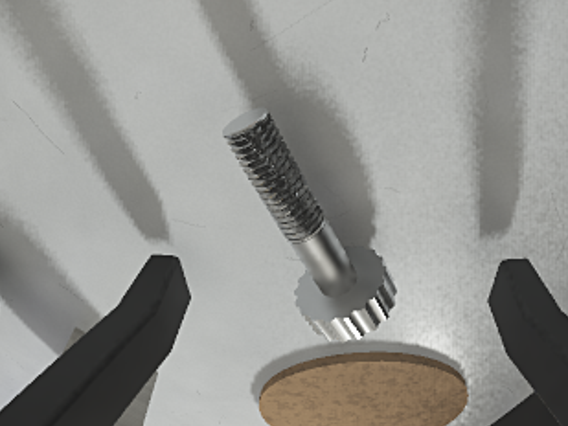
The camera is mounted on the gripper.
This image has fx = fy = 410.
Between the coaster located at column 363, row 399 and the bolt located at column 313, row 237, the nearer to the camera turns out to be the bolt.
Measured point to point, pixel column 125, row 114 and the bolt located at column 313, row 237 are 2.0 in apart.
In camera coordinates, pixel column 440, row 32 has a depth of 2.8 in.
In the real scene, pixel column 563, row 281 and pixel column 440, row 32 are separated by 3.6 in, point to point.
